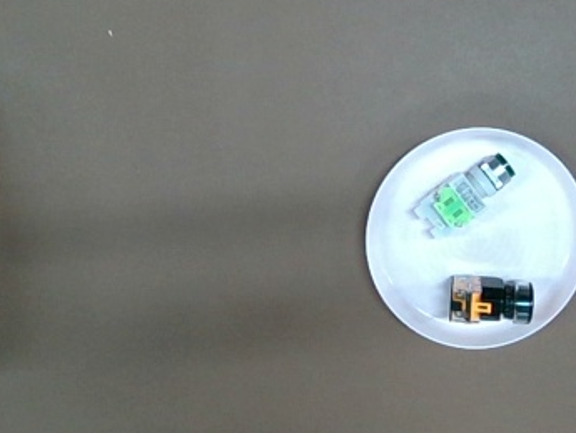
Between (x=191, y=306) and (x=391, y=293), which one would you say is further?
(x=191, y=306)

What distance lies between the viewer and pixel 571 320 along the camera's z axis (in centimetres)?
52.8

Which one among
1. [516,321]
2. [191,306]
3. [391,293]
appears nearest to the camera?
[516,321]

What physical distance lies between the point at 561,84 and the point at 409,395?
29.4 cm

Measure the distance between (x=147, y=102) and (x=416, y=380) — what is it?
0.327 metres

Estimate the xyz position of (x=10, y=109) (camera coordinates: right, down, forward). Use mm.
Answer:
(-227, -89, 567)

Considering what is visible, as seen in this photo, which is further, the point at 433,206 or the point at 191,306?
the point at 191,306

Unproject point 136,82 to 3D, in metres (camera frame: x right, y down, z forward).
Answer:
(-0.123, -0.110, 0.550)

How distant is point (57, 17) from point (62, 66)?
39 mm

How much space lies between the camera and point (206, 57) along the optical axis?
540mm

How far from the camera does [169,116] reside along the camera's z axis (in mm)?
551

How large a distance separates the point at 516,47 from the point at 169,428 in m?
0.442

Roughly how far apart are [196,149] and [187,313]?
141 mm

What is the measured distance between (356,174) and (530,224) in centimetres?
15.1

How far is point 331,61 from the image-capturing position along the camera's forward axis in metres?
0.527

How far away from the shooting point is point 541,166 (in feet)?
1.662

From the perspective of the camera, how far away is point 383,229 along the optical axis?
1.745 feet

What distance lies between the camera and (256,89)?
538 millimetres

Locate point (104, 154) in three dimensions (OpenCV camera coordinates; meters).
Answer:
(-0.151, -0.052, 0.562)

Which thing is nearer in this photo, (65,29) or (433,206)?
(433,206)

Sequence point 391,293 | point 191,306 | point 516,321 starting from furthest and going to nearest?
1. point 191,306
2. point 391,293
3. point 516,321

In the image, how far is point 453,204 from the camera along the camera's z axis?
499mm

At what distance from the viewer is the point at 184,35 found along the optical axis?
54.0 cm
